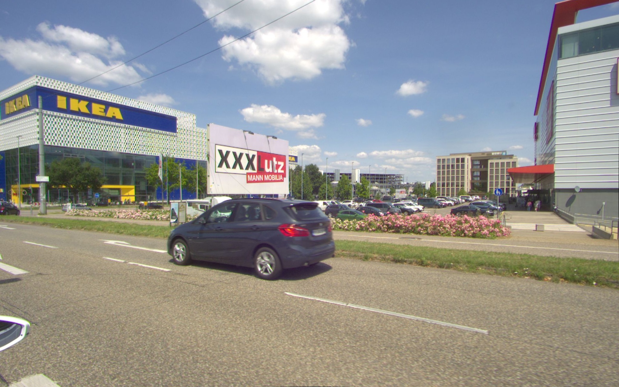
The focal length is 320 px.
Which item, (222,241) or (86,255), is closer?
(222,241)

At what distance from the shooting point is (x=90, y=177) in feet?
247

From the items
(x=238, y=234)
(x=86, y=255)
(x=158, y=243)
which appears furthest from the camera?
(x=158, y=243)

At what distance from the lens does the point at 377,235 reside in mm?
12445

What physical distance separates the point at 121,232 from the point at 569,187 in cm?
5280

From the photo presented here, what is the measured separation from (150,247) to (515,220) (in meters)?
37.6

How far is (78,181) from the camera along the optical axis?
237 feet

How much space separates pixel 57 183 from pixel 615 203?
101053 millimetres

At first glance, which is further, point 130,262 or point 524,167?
point 524,167

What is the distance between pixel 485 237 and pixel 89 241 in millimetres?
14456

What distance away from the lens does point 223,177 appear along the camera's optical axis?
2045cm

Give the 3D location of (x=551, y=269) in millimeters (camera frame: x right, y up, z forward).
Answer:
(4826, -1349, 6322)

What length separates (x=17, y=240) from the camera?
11.9 meters

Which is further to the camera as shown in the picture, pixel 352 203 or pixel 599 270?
pixel 352 203

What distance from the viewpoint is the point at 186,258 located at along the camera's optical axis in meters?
7.36

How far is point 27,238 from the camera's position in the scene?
12.5 metres

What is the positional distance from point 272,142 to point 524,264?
20.0 m

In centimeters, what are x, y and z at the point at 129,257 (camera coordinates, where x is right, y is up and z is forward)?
(-487, -151, 852)

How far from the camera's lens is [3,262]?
25.2ft

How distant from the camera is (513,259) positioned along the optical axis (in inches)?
286

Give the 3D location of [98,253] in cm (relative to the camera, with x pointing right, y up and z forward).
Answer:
(-612, -149, 916)

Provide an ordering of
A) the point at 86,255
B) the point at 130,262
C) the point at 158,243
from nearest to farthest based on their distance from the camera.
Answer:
the point at 130,262, the point at 86,255, the point at 158,243

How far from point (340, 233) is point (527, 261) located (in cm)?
416
